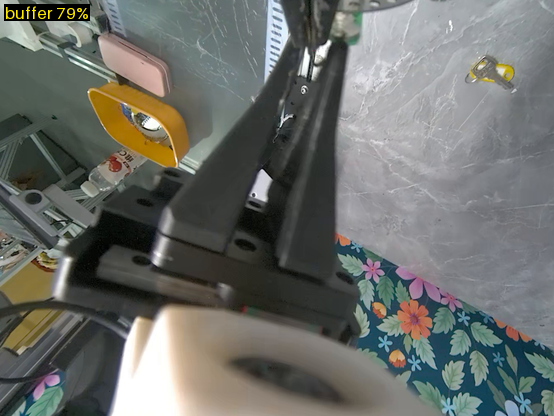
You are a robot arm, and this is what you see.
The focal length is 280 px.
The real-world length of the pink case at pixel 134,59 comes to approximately 17.6 centimetres.
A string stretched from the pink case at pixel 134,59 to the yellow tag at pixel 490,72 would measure 64.6 centimetres.
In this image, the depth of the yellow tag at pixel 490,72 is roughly 35.5 centimetres.
